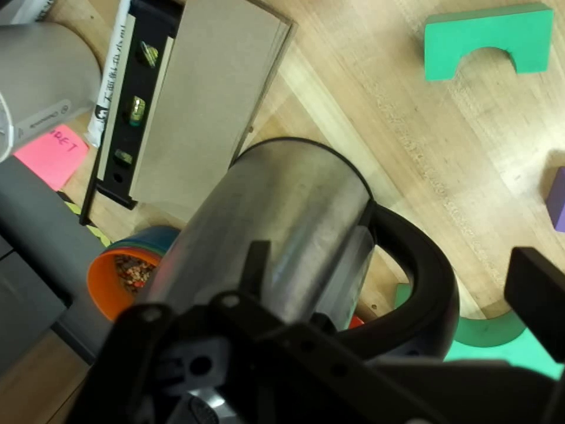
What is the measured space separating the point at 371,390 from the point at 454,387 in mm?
22

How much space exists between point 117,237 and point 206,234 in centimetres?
28.0

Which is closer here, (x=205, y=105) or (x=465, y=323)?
(x=205, y=105)

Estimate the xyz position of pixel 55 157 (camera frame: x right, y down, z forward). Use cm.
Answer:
(-24.8, -6.0, 49.2)

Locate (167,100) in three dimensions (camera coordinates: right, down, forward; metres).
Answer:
(-0.102, -0.100, 0.393)

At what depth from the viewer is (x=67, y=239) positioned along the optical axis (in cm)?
219.8

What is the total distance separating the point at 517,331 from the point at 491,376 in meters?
0.34

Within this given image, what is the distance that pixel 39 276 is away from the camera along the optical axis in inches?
95.19

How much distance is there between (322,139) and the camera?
378mm

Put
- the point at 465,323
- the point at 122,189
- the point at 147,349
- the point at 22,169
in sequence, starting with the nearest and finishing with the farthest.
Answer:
the point at 147,349
the point at 465,323
the point at 122,189
the point at 22,169

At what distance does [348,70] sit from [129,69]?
19.4cm

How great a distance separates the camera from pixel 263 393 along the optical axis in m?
0.10

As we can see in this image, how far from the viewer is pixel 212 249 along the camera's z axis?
27.7cm

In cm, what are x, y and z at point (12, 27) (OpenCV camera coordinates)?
(-21.8, -14.9, 36.5)

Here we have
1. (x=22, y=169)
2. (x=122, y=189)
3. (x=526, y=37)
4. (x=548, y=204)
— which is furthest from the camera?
(x=22, y=169)

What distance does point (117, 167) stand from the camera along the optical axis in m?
0.45

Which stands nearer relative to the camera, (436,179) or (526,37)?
(526,37)

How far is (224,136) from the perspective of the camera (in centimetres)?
39.1

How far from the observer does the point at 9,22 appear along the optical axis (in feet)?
1.31

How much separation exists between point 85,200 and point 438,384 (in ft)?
1.61

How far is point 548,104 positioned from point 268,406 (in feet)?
1.03

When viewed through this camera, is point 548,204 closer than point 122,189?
Yes

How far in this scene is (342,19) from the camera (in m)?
0.32
